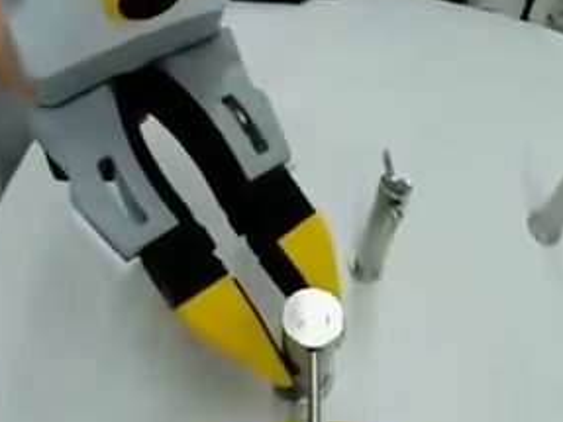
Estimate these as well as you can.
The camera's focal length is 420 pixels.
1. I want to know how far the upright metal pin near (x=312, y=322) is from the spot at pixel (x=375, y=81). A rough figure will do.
The Euclidean distance from the upright metal pin near (x=312, y=322) to the spot at pixel (x=375, y=81) measures 25 centimeters.
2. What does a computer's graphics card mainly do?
It processes and renders the images shown on the screen.
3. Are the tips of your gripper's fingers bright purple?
No, the tips of the gripper's fingers are yellow.
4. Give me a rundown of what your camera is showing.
A grey, black and yellow two-fingered gripper reaches down over a plain white surface. Its tips are around or beside a shiny metal cylinder with a thin rod on it. Other slim metallic posts stand to the right.
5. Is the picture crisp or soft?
Soft and slightly blurry.
